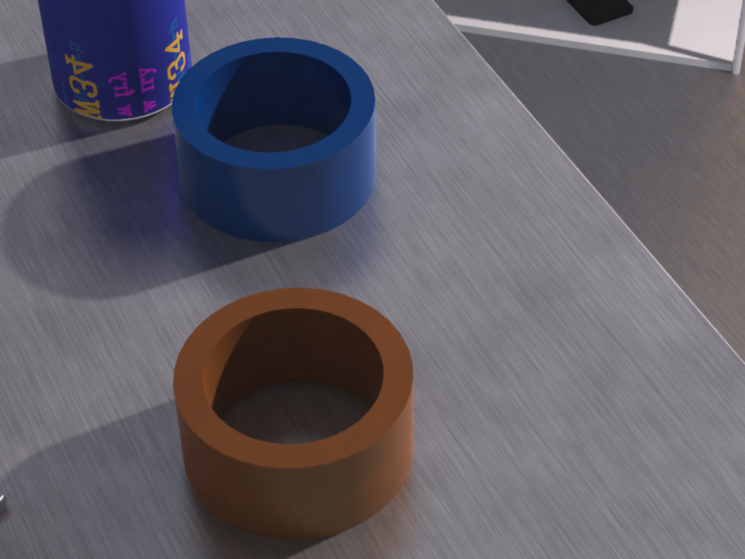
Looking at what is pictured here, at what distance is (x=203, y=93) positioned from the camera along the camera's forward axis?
907 mm

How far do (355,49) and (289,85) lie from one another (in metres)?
0.075

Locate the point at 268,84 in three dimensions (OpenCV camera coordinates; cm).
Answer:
(-5.3, -9.9, 93.4)

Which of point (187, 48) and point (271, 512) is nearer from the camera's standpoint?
point (271, 512)

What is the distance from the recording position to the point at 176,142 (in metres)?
0.895

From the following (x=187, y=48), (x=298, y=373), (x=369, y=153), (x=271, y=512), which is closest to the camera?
(x=271, y=512)

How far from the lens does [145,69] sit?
933 millimetres

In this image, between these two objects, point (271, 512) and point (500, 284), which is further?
point (500, 284)

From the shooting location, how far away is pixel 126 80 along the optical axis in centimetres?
93.3

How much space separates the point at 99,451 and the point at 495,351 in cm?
18.5

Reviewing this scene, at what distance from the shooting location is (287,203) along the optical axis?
87.4 cm

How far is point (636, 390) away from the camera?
32.38 inches

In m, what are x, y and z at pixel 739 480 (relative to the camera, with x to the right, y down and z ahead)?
(0.158, 0.086, 0.786)

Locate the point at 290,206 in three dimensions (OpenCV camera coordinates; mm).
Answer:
(-39, -35, 876)

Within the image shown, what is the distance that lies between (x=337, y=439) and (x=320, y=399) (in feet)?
0.261

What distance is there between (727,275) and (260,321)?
143.3 centimetres

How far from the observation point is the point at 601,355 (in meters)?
0.838

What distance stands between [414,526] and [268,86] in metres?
0.269

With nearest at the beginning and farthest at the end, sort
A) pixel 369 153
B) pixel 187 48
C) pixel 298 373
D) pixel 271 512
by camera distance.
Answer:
pixel 271 512, pixel 298 373, pixel 369 153, pixel 187 48

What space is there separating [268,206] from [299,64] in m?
0.088

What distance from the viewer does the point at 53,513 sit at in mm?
779

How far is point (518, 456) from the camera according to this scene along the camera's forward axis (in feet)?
2.615
